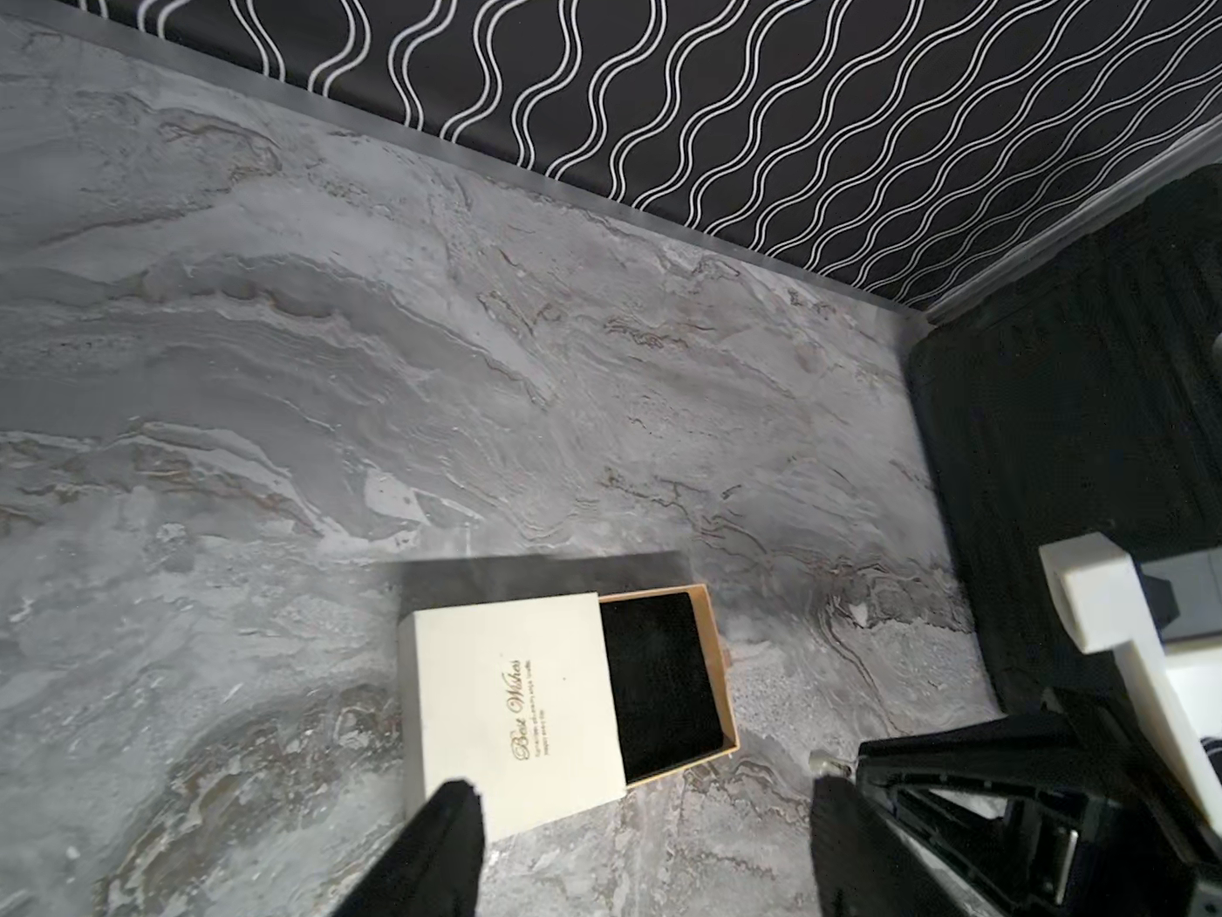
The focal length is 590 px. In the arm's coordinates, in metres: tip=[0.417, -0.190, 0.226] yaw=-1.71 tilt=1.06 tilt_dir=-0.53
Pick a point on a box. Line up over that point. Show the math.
Box: pixel (561, 695)
Going straight down, the gripper lands at: (376, 805)
Gap right in the image ~ 0.066 m
Gap up in the image ~ 0.043 m
Image right, in the arm's axes = (cos(yaw), sin(yaw)) = (cos(-1.71), sin(-1.71)) = (-0.139, -0.990)
Image up, in the arm's axes = (-sin(yaw), cos(yaw)) = (0.990, -0.139)
Move = gap right * image right + gap up * image up = 0.066 * (-0.139, -0.990) + 0.043 * (0.990, -0.139) = (0.033, -0.071) m
New position = tip + move = (0.417, -0.190) + (0.033, -0.071) = (0.450, -0.261) m
Distance to move = sqrt(0.033**2 + (-0.071)**2) = 0.078 m
Lined up already (within 0.02 m)? 0.078 >= 0.02, so no
